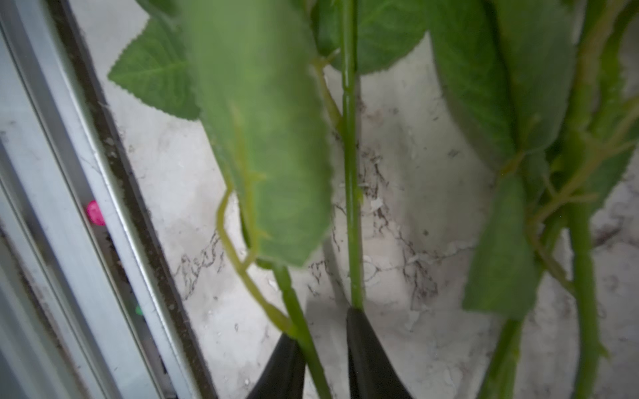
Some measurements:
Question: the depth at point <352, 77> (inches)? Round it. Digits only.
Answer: 3

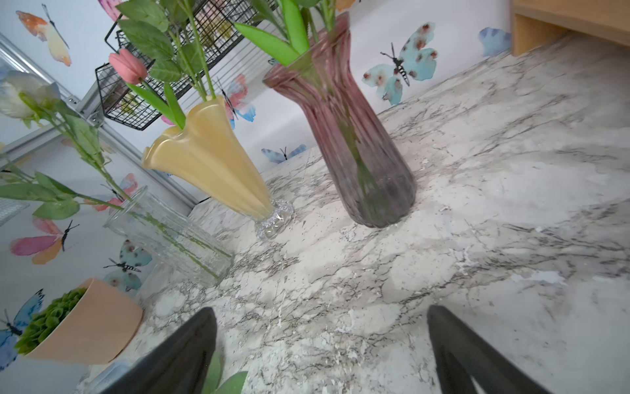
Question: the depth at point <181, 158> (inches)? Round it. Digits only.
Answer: 12

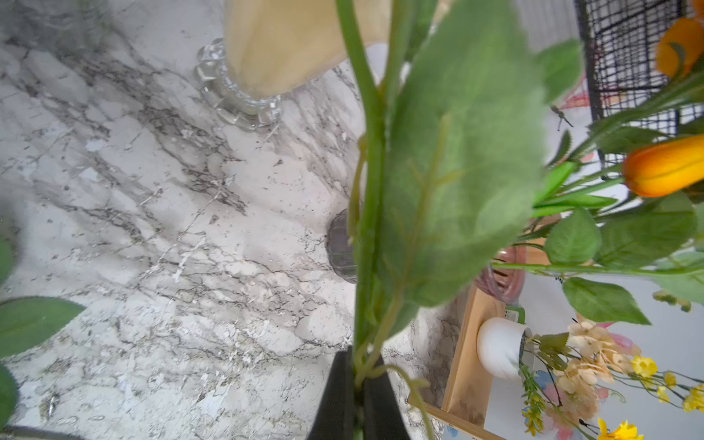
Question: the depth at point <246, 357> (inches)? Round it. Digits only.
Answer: 11

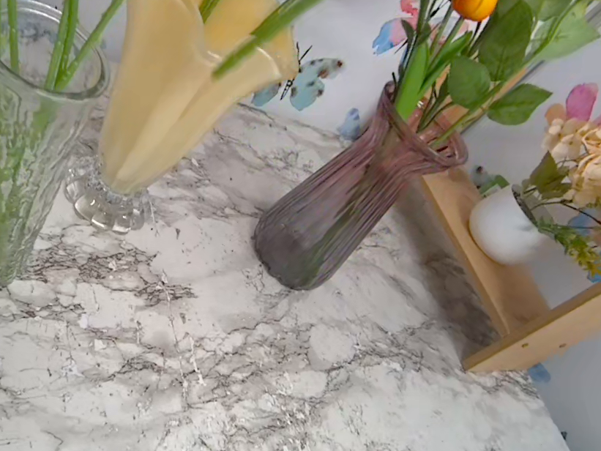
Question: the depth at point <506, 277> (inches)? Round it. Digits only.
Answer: 30

